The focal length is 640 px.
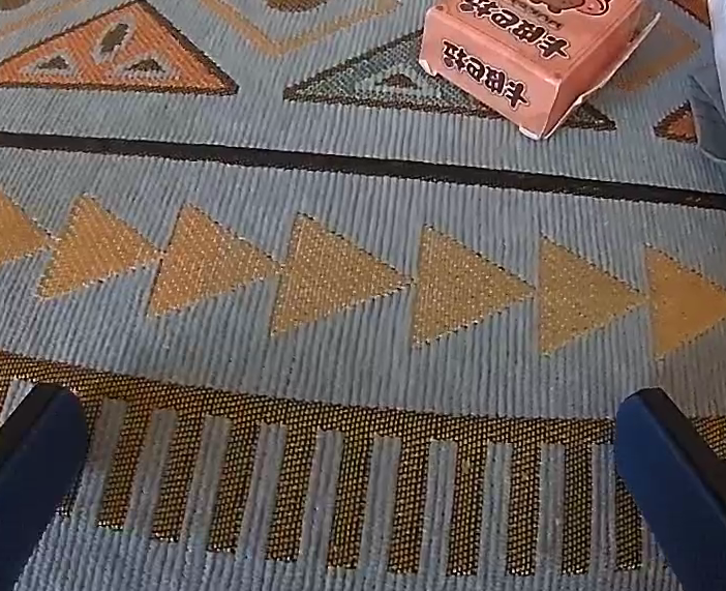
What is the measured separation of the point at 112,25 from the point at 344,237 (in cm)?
10.4

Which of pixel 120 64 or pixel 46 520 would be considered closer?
pixel 46 520

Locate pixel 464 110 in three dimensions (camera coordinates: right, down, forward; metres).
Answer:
(0.026, -0.046, 0.155)

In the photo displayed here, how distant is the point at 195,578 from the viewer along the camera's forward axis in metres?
0.102

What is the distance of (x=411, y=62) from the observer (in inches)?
6.40

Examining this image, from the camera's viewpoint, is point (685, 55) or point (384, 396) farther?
point (685, 55)

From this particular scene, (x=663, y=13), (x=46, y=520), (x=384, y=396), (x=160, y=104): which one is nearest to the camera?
(x=46, y=520)

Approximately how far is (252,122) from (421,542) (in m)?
0.104

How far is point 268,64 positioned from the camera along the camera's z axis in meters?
0.161

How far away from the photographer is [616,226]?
0.459 ft

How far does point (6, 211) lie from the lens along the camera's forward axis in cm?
13.6

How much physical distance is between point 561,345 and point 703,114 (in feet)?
0.280

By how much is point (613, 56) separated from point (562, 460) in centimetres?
10.5

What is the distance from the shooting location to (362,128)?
5.93 inches

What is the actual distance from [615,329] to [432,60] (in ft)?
0.269

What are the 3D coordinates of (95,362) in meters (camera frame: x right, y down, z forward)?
(-0.053, 0.015, 0.120)

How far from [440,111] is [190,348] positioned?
84 mm

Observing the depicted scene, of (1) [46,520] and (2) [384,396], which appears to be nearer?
(1) [46,520]

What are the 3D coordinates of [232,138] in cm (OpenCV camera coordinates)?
(-3.2, -3.8, 14.8)

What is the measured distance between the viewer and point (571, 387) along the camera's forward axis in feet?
0.398

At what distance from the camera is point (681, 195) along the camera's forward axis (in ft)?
0.475

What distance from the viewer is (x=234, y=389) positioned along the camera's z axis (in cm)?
11.9

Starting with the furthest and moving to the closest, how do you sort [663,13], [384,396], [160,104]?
[663,13] > [160,104] > [384,396]
